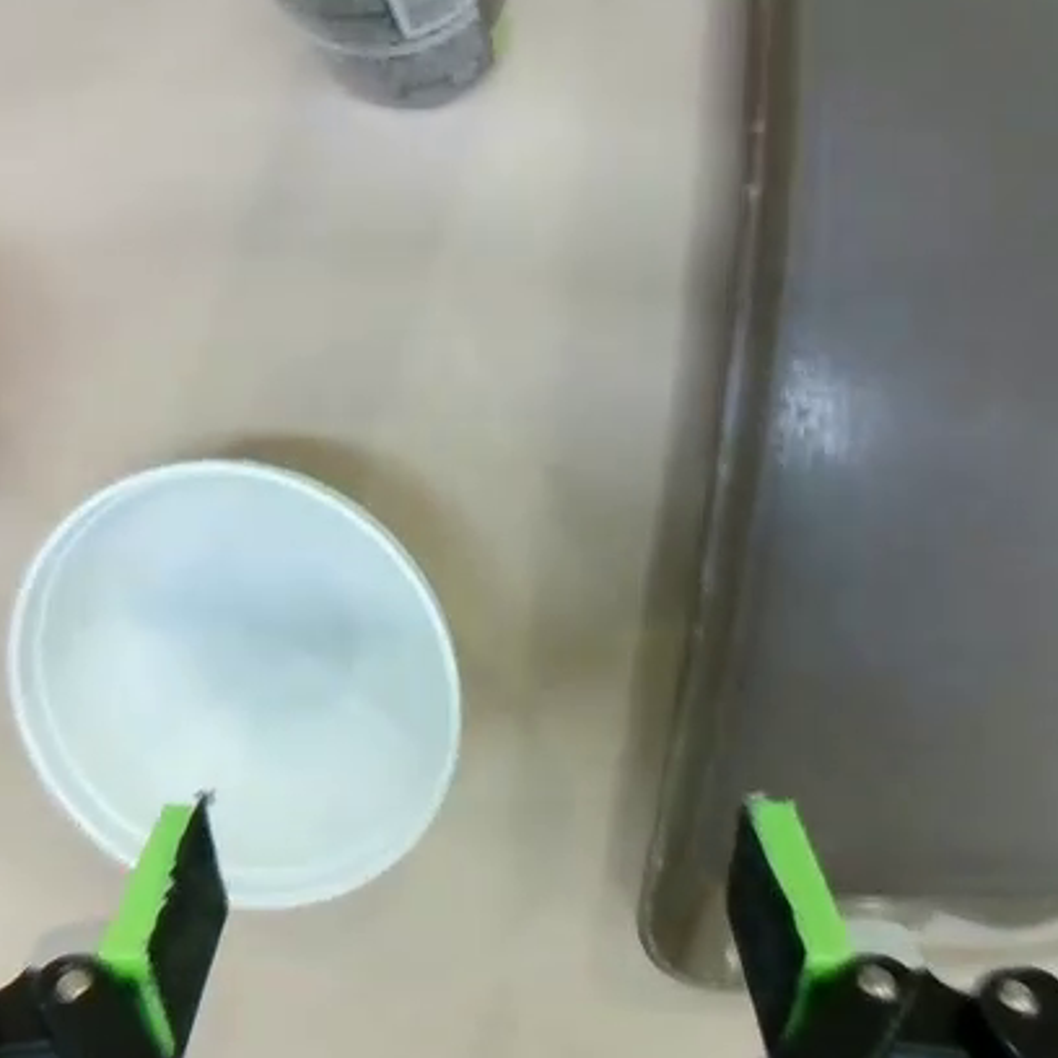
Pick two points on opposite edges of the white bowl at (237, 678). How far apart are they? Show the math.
True size ~ 12.2 cm
Edges: (16, 594), (454, 762)
Size in the image = sqrt((454 - 16)**2 + (762 - 594)**2) = 469 px
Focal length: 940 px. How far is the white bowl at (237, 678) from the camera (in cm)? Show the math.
Depth = focal length * true size / size in the image = 940 * 12.2 / 469 = 24.5 cm
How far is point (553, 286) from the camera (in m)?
0.234
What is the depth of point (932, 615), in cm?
24.4
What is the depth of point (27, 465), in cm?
25.4
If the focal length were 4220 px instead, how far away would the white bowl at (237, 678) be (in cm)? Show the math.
Depth = focal length * true size / size in the image = 4220 * 12.2 / 469 = 109.8 cm
